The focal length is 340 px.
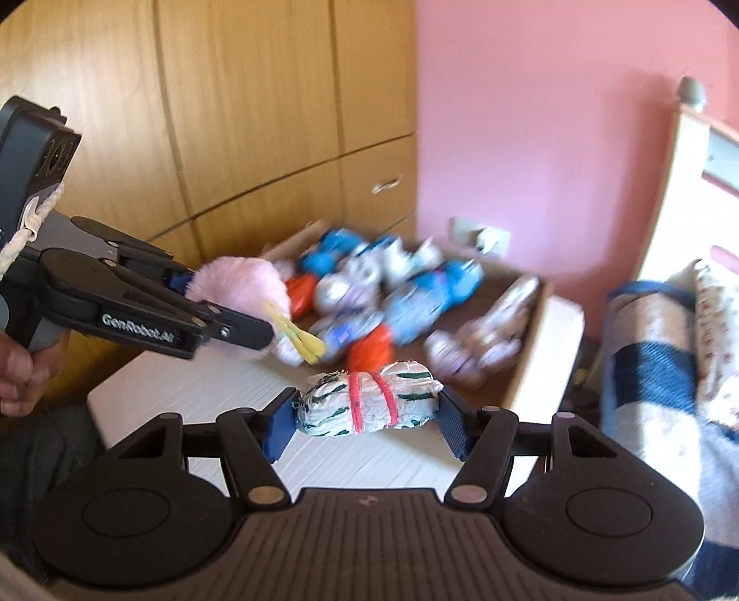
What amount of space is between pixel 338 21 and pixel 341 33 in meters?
0.025

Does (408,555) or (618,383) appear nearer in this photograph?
(408,555)

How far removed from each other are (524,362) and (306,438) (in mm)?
183

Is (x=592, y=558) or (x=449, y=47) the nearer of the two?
(x=592, y=558)

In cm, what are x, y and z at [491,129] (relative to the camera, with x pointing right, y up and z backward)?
(31.2, 45.9, -72.7)

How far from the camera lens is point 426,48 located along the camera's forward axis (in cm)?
67.6

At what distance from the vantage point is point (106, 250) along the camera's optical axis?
6.06 inches

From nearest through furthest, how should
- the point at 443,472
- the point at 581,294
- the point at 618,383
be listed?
the point at 443,472, the point at 618,383, the point at 581,294

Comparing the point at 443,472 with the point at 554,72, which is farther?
the point at 554,72

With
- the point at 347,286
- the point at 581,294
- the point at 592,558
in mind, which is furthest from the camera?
the point at 581,294

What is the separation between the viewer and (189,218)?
43.3 cm

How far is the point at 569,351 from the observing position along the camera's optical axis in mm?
322

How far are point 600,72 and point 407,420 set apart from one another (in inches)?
33.05

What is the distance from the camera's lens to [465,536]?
0.045 metres

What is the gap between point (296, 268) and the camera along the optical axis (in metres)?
0.437

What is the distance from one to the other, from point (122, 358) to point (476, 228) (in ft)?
2.907

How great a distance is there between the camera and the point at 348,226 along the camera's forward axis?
458mm

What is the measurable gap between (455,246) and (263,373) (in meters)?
0.803

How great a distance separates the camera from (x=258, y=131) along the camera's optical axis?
18.23 inches

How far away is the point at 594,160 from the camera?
0.612 metres

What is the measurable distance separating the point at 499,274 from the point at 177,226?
0.423 metres

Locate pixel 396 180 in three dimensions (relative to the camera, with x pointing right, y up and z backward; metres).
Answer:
(0.081, 0.344, -0.833)

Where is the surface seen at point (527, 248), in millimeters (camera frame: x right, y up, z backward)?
(439, 180, -850)
